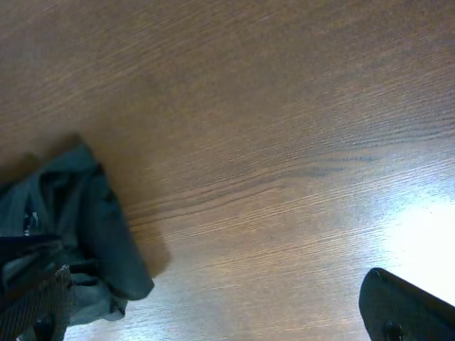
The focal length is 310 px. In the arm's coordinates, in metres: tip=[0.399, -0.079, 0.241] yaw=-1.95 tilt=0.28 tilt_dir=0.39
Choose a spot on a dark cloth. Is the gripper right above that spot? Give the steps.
Dark cloth: at (63, 204)
Going straight down, the gripper lands at: (263, 150)
Gap right in the picture ≈ -0.228 m
Gap up in the picture ≈ -0.067 m
Picture right, in the arm's axes = (cos(yaw), sin(yaw)) = (cos(-1.95), sin(-1.95)) = (-0.370, -0.929)
Picture up, in the arm's axes = (-sin(yaw), cos(yaw)) = (0.929, -0.370)
Move = gap right × picture right + gap up × picture up = -0.228 × (-0.370, -0.929) + (-0.067) × (0.929, -0.370) = (0.022, 0.237) m
Goal = tip + move = (0.399, -0.079) + (0.022, 0.237) = (0.421, 0.158) m
Length of the move = √(0.022² + 0.237²) = 0.238 m
Lined up (within 0.02 m)? 0.238 ≥ 0.02, so no
